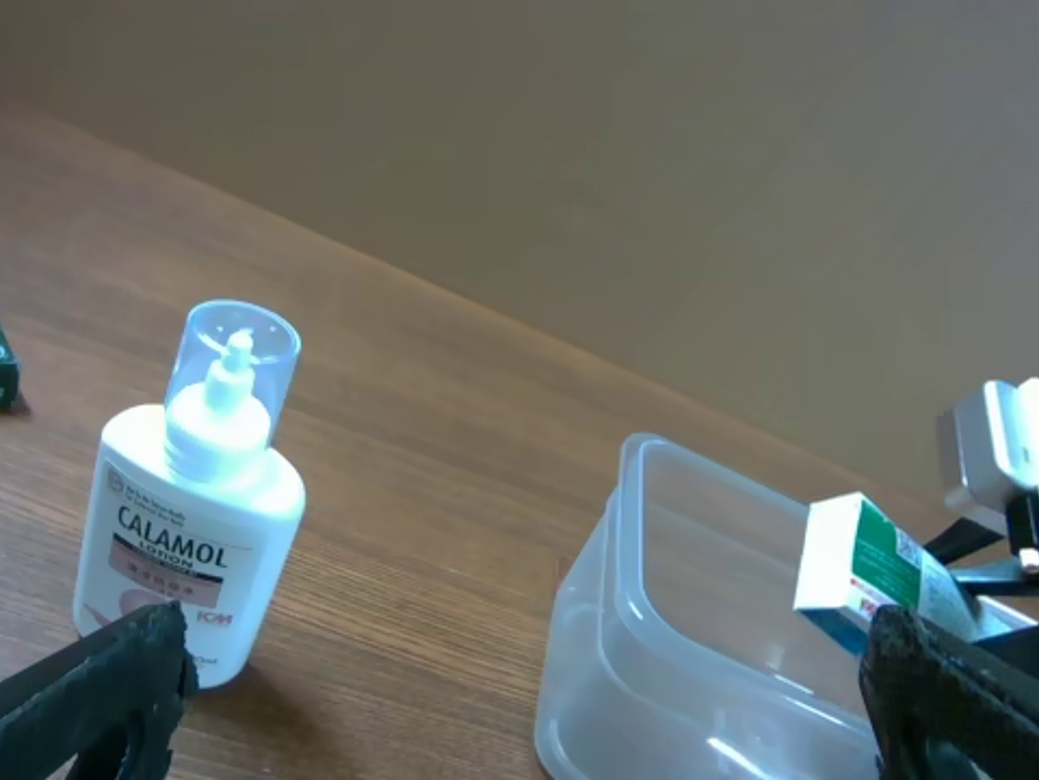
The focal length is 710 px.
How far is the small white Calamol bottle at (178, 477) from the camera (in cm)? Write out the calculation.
Physical size ≈ 5.8 cm
Edge pixels: (100, 447), (299, 523)
Apparent size = √((299 - 100)² + (523 - 447)²) = 213 px
Depth = focal length · physical size / apparent size = 710 · 5.8 / 213 = 19.3 cm
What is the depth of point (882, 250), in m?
0.58
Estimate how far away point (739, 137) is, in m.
0.54
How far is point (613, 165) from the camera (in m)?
0.56
